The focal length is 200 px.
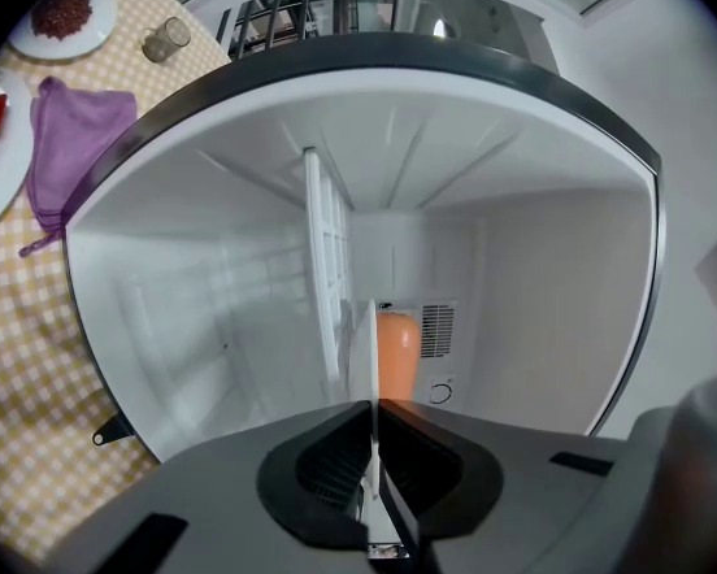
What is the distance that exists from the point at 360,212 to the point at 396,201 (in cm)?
5.7

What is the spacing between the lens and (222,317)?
0.833 ft

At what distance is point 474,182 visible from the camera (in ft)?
0.38

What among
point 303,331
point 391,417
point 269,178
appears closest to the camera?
point 391,417

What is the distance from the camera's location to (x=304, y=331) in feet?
0.88

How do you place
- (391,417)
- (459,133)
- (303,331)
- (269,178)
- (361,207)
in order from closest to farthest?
(459,133) < (391,417) < (269,178) < (361,207) < (303,331)

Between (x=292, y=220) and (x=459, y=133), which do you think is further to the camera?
(x=292, y=220)

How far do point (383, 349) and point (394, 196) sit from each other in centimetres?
13.3

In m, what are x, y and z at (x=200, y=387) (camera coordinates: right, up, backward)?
(-0.200, -0.120, -0.192)

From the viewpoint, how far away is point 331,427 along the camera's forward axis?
71mm

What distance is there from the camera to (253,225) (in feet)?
0.78

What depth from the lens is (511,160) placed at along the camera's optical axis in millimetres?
75

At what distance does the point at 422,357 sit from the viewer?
26.8 centimetres

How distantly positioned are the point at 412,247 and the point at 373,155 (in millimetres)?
163

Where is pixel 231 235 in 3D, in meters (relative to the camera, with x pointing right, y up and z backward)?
(-0.170, 0.071, -0.242)

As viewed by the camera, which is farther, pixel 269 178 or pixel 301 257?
pixel 301 257

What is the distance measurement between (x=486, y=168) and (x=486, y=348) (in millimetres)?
233

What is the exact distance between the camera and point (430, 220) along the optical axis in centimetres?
22.8

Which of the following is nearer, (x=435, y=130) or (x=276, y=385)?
(x=435, y=130)

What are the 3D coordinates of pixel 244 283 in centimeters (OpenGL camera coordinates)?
(-15.9, 0.7, -25.9)

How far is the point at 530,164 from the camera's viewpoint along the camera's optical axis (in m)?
0.07

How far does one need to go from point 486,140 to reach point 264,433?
0.499 feet

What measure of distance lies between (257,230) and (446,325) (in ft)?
0.93
